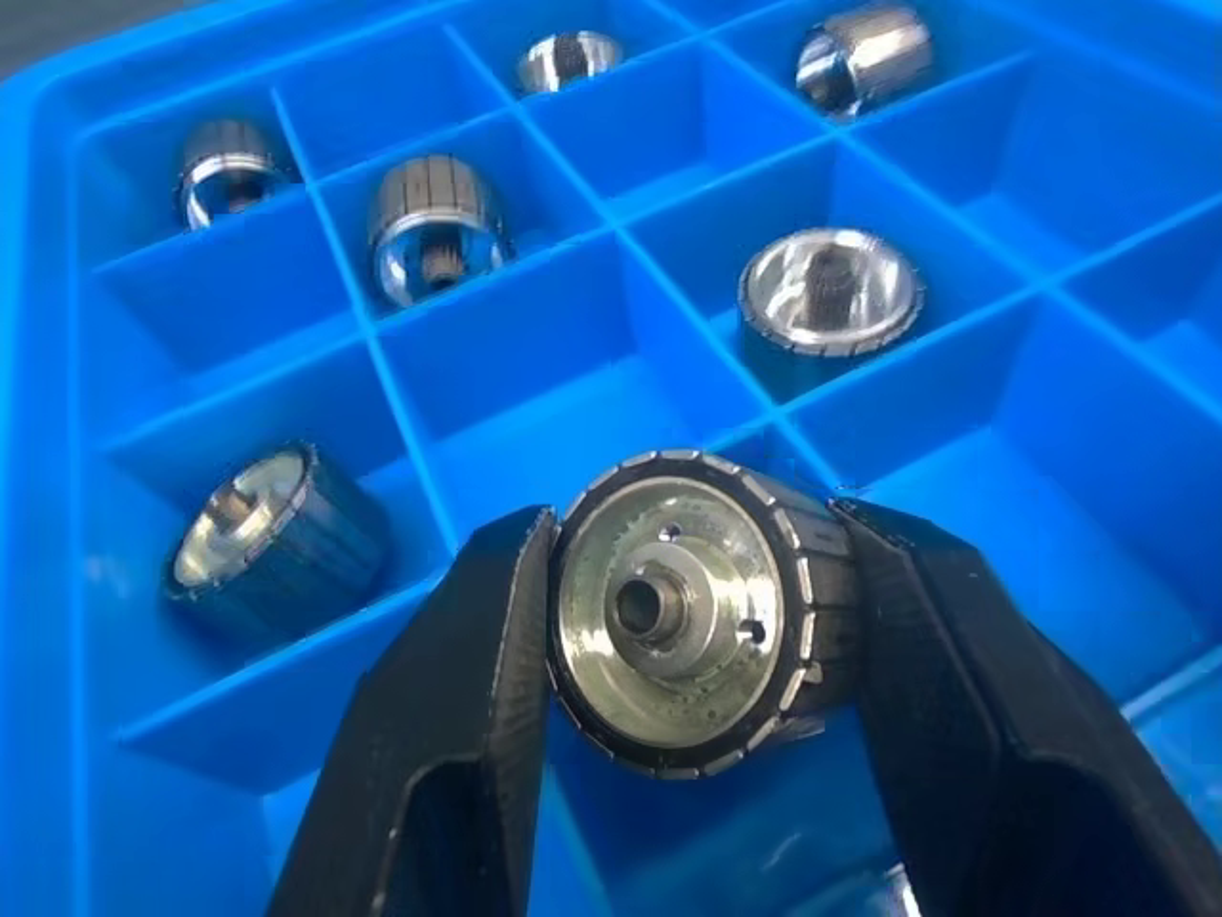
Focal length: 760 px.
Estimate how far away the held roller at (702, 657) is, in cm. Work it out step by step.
Actual span: about 3.9 cm
Endpoints: (702, 455), (702, 774)
Apparent span = 774 - 455 = 319 px
Depth = focal length * actual span / apparent span = 760 * 3.9 / 319 = 9.3 cm
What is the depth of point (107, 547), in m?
0.118
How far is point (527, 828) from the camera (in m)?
0.075
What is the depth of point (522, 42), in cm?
21.8
